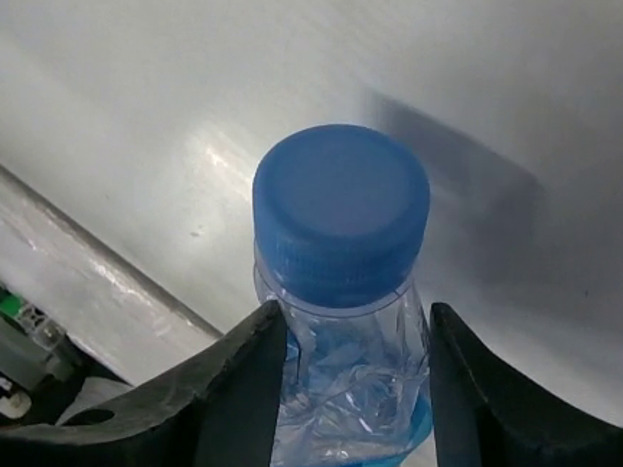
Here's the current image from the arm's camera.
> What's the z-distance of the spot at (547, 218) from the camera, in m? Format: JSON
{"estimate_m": 0.111}
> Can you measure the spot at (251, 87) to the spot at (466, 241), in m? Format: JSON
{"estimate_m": 0.064}
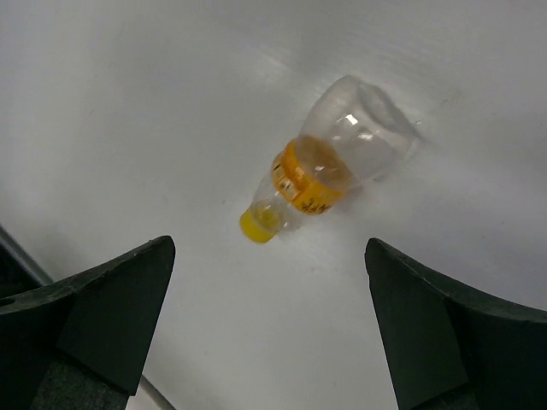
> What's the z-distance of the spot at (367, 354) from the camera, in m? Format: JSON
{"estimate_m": 0.285}
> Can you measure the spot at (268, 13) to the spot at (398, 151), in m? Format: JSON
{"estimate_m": 0.154}
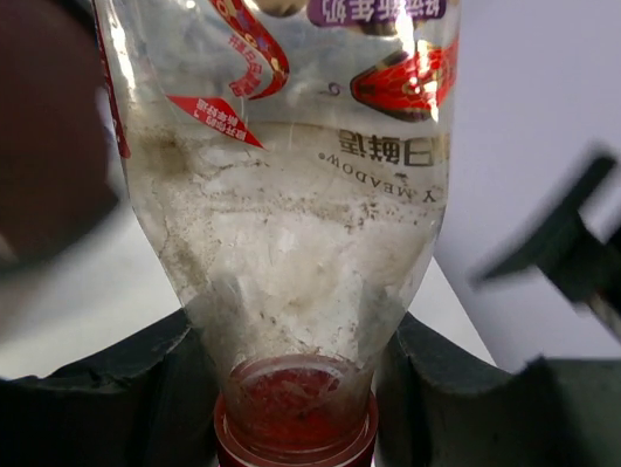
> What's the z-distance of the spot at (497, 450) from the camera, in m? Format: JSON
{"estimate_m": 0.046}
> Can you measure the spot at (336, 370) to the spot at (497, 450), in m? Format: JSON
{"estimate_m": 0.036}
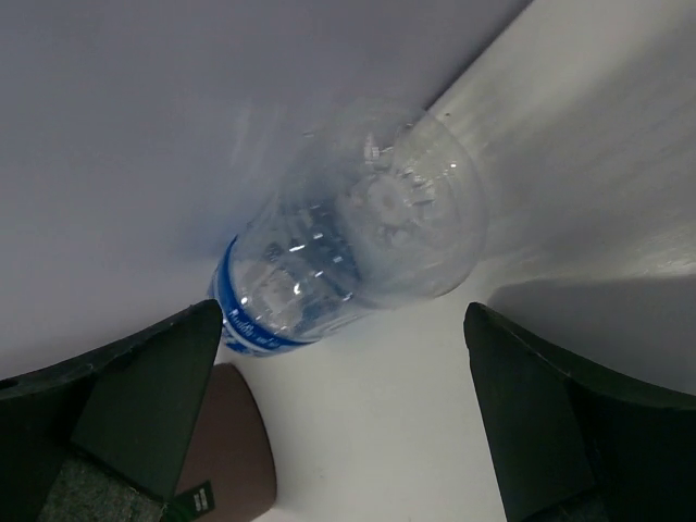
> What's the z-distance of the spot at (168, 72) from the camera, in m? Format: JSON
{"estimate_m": 0.103}
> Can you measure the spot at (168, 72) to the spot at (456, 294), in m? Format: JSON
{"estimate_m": 0.115}
